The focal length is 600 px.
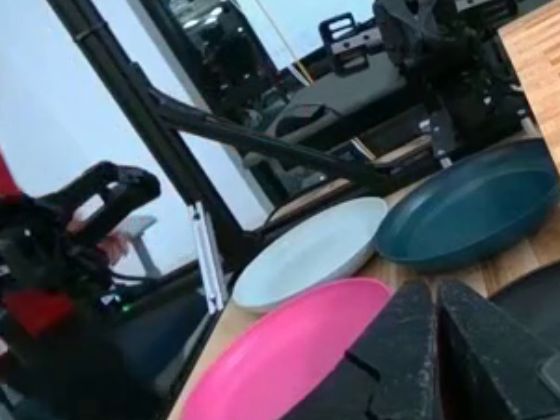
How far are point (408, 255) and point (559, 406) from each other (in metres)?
0.518

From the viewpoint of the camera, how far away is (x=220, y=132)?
0.815 m

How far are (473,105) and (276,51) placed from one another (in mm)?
3249

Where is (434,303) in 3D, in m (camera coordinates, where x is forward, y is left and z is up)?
(0.090, -0.024, -0.014)

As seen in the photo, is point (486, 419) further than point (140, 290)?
No

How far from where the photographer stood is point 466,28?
0.579 meters

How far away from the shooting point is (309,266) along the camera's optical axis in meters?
0.702

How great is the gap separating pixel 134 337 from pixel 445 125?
54.4 cm

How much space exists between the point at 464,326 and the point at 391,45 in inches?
19.94

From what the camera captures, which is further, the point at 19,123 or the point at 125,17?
the point at 125,17

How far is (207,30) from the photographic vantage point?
398.8 centimetres

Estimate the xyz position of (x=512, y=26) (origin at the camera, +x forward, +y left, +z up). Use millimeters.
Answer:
(408, -165, 131)

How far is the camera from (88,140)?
3.106m

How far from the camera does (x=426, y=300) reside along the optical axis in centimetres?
9.0

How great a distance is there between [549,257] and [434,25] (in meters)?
0.232

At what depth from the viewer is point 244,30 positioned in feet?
12.755

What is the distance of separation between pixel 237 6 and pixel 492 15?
11.485 feet

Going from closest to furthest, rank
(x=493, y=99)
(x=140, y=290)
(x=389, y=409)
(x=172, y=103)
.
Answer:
(x=389, y=409)
(x=493, y=99)
(x=172, y=103)
(x=140, y=290)

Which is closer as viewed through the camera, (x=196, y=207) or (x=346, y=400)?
(x=346, y=400)

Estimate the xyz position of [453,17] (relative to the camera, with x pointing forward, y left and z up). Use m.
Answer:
(0.544, -0.162, 0.180)

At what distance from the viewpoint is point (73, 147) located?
10.282ft

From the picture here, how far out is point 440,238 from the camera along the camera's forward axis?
56.9 cm

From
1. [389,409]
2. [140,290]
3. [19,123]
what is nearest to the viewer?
[389,409]
